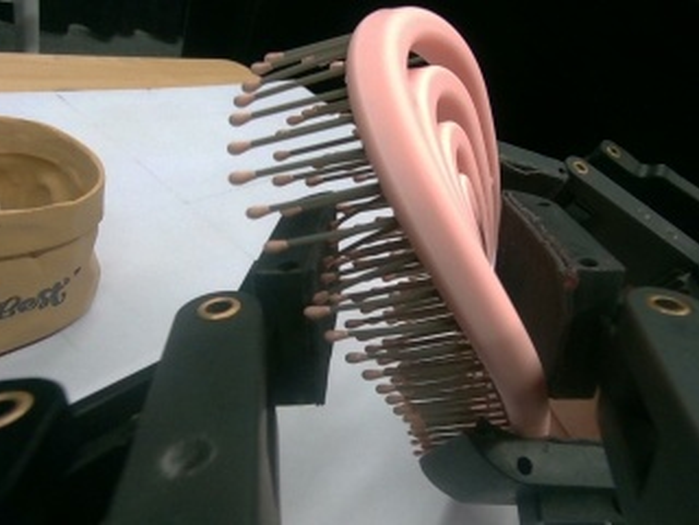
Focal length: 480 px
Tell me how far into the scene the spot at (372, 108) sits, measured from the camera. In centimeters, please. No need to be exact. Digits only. 7
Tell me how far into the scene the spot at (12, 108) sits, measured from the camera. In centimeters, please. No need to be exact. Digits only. 35
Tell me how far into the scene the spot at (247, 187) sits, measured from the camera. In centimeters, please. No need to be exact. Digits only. 39
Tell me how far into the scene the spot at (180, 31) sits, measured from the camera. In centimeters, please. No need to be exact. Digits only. 232
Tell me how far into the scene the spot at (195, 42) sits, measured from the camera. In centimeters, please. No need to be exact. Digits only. 143
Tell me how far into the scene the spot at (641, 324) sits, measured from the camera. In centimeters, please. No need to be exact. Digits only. 6
